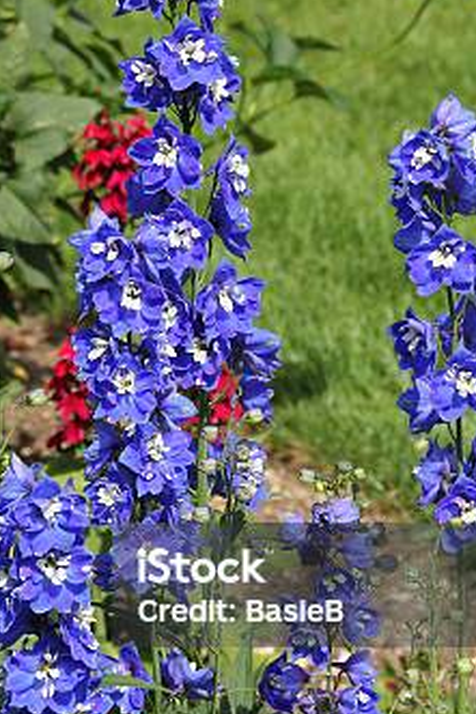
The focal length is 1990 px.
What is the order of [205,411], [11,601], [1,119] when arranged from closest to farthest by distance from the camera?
[11,601] → [205,411] → [1,119]

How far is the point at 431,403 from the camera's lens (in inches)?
95.5

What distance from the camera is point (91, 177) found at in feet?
14.2

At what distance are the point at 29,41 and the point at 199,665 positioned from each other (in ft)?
7.41

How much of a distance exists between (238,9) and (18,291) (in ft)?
9.27

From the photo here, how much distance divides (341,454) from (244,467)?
241 cm

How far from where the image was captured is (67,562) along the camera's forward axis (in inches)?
86.0

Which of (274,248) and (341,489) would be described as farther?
(274,248)

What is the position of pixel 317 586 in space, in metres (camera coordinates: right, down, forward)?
(0.10, 0.30, 2.60)

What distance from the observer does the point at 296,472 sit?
5.17 metres

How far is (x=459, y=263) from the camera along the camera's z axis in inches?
95.4

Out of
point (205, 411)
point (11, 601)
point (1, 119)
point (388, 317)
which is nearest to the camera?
point (11, 601)

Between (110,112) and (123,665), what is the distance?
2288 millimetres

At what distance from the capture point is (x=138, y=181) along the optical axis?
105 inches

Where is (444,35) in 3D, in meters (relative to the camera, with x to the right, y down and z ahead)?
(0.84, -1.30, 8.08)

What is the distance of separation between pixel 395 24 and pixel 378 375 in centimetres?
295

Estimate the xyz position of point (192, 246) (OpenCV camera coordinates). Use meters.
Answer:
(-0.06, -0.15, 2.61)

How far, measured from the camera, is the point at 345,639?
2.67 metres

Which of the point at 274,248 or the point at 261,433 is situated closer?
the point at 261,433

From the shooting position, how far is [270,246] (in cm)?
625

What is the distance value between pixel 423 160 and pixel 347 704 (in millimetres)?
800

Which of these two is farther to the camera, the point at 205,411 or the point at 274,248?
the point at 274,248

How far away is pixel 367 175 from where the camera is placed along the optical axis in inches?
267
